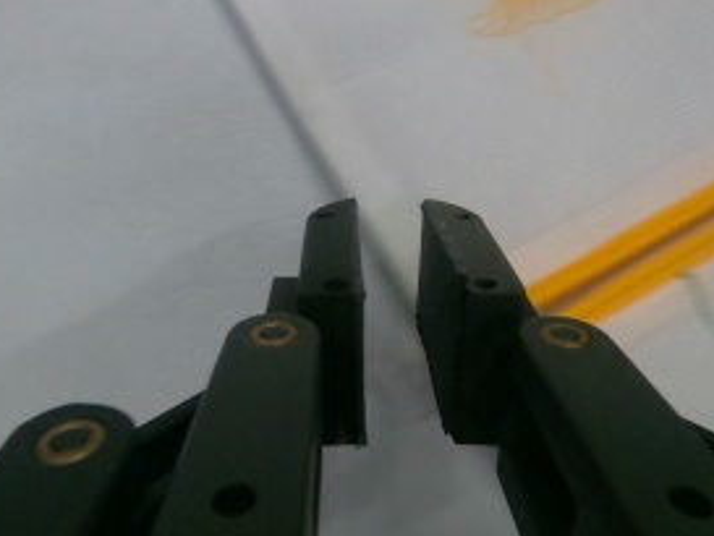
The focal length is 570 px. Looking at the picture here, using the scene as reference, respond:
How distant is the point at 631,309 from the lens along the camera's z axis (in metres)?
0.123

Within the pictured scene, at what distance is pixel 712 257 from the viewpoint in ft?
0.420

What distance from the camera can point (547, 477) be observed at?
0.071 metres

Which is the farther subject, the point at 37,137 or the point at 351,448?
the point at 37,137

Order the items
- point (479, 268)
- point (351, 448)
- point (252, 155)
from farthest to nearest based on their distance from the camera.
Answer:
point (252, 155) > point (351, 448) > point (479, 268)

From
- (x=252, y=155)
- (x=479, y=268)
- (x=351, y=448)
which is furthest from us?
(x=252, y=155)

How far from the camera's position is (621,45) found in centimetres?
14.6

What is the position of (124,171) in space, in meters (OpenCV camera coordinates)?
(-0.053, -0.022, 0.129)

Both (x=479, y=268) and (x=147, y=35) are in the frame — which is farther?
(x=147, y=35)

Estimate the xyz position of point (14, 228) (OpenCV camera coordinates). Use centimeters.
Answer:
(-7.6, -0.9, 12.5)

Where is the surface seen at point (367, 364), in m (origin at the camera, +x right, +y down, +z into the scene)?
(0.002, 0.018, 0.108)

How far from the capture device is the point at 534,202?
0.130 meters

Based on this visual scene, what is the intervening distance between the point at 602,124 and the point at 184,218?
10.2 cm

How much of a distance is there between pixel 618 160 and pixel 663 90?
1.00 inches

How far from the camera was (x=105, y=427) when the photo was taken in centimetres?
5.5

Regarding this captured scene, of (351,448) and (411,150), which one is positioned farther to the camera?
(411,150)

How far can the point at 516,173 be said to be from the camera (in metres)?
0.132

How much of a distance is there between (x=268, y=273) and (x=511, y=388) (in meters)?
0.061

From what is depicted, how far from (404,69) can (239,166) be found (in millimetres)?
47

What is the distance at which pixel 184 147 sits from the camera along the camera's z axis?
0.132 m

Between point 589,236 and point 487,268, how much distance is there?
6.1 cm

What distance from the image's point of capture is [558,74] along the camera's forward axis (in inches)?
5.58

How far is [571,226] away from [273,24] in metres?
0.088
